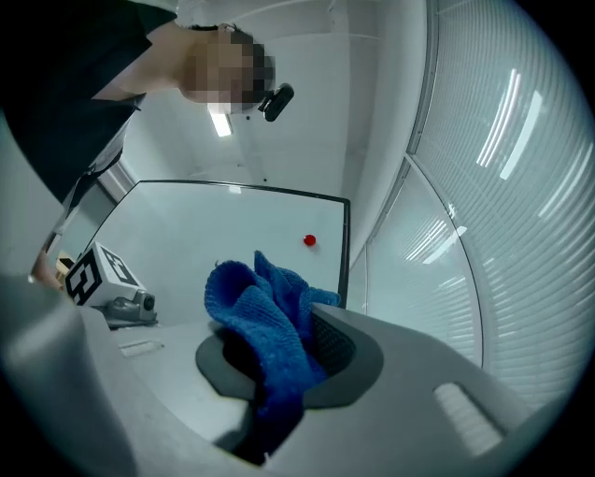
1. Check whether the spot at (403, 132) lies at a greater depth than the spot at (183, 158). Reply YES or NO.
NO.
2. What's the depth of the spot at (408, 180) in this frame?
0.78 meters.
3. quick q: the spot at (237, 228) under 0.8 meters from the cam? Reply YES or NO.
YES.
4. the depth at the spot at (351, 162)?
1.68 meters.
